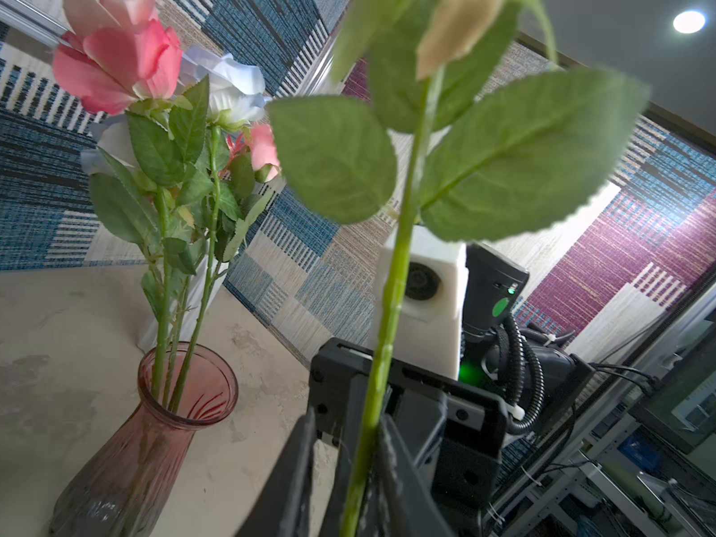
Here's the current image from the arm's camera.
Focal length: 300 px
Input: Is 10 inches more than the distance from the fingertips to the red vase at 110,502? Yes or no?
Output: No
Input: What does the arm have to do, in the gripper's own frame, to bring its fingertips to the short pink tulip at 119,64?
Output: 5.6 inches to the left, 4.2 inches up, 6.1 inches forward
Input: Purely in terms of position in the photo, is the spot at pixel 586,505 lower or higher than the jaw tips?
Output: Lower
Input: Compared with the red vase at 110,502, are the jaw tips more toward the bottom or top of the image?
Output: Top
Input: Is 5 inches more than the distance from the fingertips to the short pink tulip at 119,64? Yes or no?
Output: No
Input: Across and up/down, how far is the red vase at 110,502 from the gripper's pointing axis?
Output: 9.2 inches to the left, 9.7 inches down
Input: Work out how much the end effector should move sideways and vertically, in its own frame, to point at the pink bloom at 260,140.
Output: 3.8 inches to the left, 1.9 inches up
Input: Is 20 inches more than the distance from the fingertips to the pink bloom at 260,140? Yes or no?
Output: Yes
